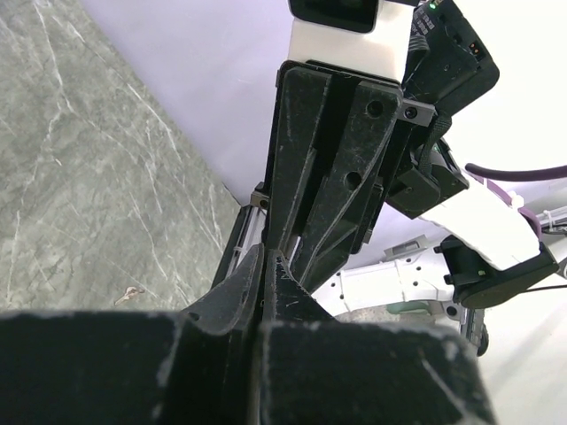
Operator: How far away does the spot at pixel (18, 378) sit from the point where this was shot? Roughly is fine. Use a full sentence.
Robot: The image puts the spot at pixel (18, 378) at a depth of 0.03 m.
Operator: How much extra depth does the spot at pixel (161, 54) have over the spot at pixel (381, 142)? Roughly is fine. Use a full sentence.
Robot: Along the depth axis, the spot at pixel (161, 54) lies beyond the spot at pixel (381, 142) by 0.46 m.
Operator: The spot at pixel (151, 374) or the spot at pixel (534, 331), farther from camera? Use a full sentence.
Robot: Of the spot at pixel (151, 374) and the spot at pixel (534, 331), the more distant from the viewpoint is the spot at pixel (534, 331).
Operator: What distance separates the spot at pixel (524, 256) from the camera? Roughly is fine. Use a full sentence.
Robot: Seen from the camera, the spot at pixel (524, 256) lies at a depth of 0.39 m.
Operator: For this image, determine the depth of the spot at pixel (244, 37). Roughly is fine. Use a full sentence.
Robot: Judging by eye, the spot at pixel (244, 37) is 0.58 m from the camera.
Operator: What distance separates the spot at pixel (244, 37) from the spot at pixel (151, 374)? Roughly is fine. Use a full sentence.
Robot: The actual distance between the spot at pixel (244, 37) and the spot at pixel (151, 374) is close to 0.64 m.
